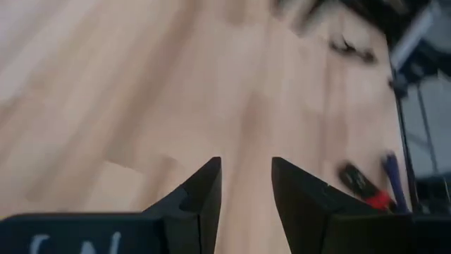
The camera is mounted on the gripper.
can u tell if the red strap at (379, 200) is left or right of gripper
Right, I think.
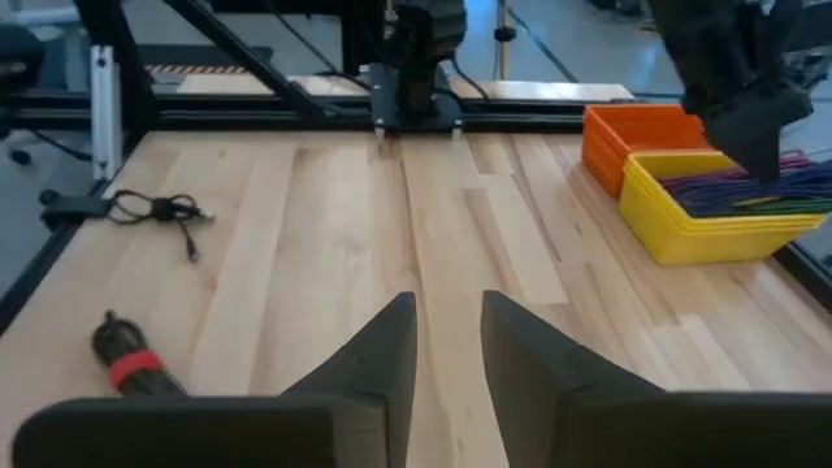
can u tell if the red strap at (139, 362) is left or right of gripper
Left, I think.
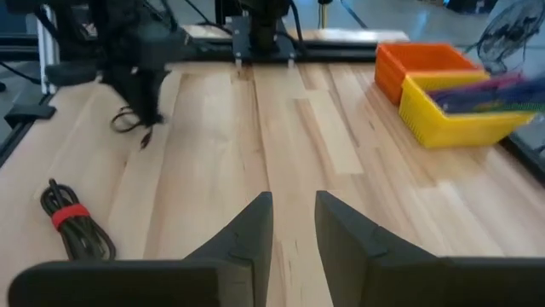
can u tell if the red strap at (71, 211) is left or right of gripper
Left, I think.
